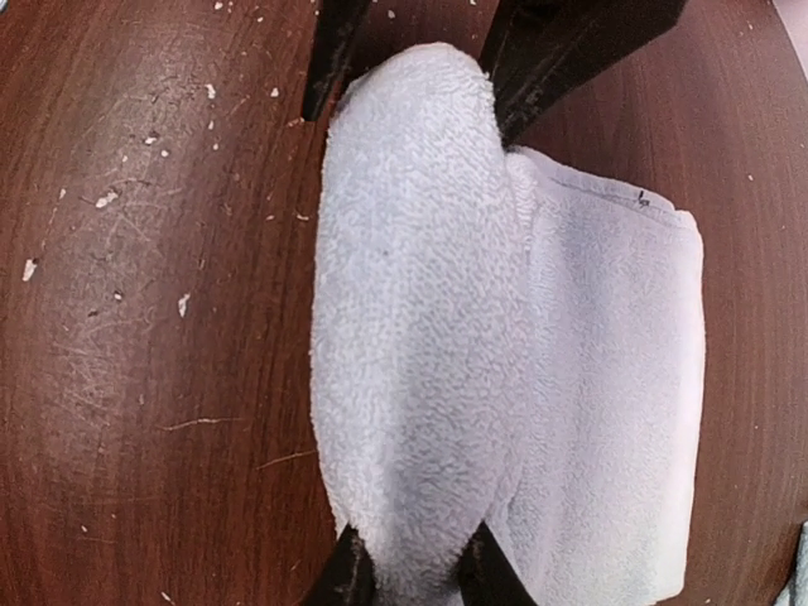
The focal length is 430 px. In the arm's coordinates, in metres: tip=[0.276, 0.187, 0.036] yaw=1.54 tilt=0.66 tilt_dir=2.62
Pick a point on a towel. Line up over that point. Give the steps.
Towel: at (509, 325)
Spot straight below the gripper: (417, 529)
Error right in the image ≈ 0.012 m
Error up in the image ≈ 0.048 m
Image right, in the arm's axes = (cos(yaw), sin(yaw)) = (cos(1.54), sin(1.54)) = (0.031, 1.000)
Image up, in the arm's axes = (-sin(yaw), cos(yaw)) = (-1.000, 0.031)
Move = error right × image right + error up × image up = 0.012 × (0.031, 1.000) + 0.048 × (-1.000, 0.031) = (-0.048, 0.013) m
Goal = tip + move = (0.276, 0.187) + (-0.048, 0.013) = (0.228, 0.200) m
Length of the move = √((-0.048)² + 0.013²) = 0.050 m
Lined up before the move (within 0.02 m)? 0.050 ≥ 0.02, so no
